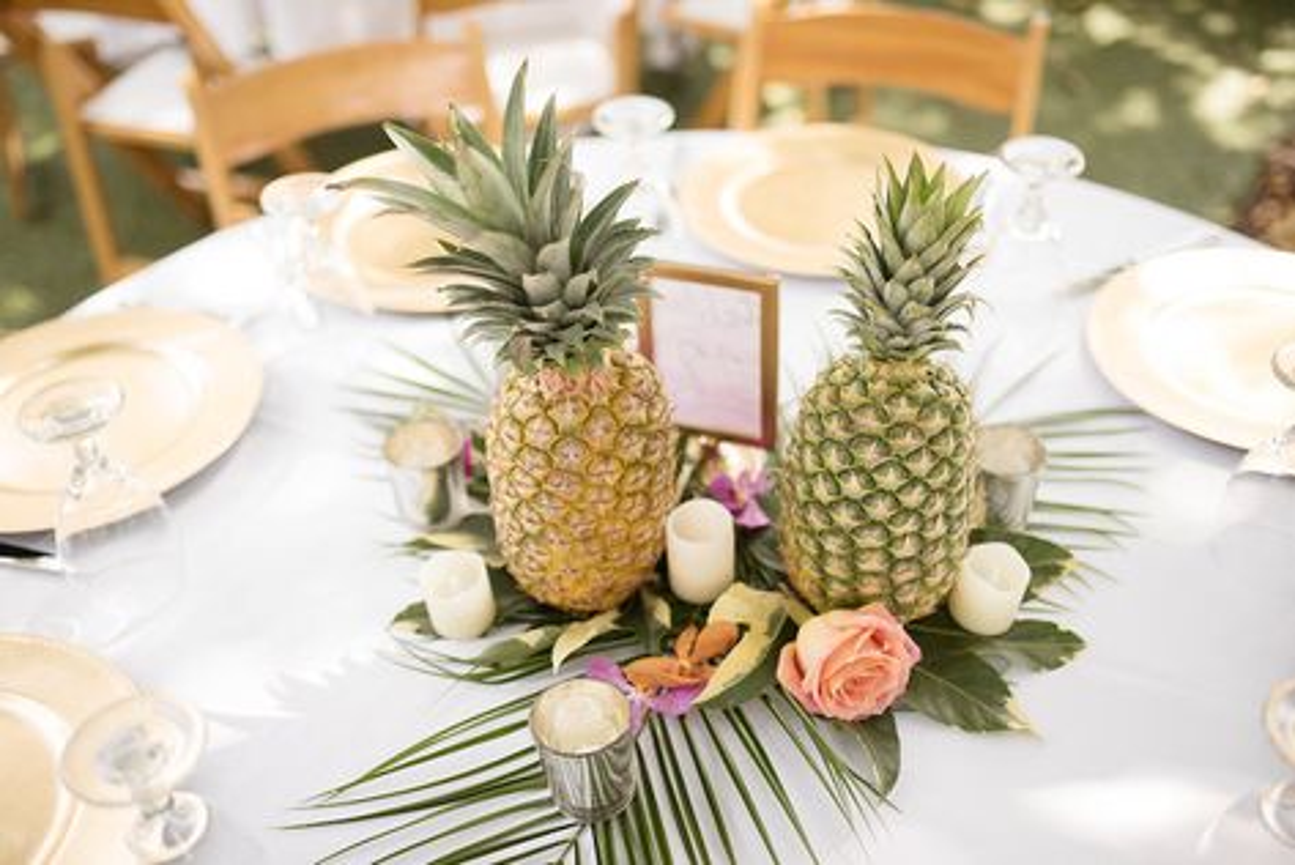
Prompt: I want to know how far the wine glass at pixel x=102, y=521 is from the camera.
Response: 1110 mm, roughly.

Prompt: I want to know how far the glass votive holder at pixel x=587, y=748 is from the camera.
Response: 945 mm, roughly.

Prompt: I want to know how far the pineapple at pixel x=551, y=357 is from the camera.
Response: 972 mm, roughly.

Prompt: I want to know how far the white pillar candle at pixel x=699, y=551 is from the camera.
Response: 1052 mm, roughly.

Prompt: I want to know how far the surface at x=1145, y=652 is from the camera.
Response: 1036 mm, roughly.

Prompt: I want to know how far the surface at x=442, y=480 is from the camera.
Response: 1121 mm, roughly.

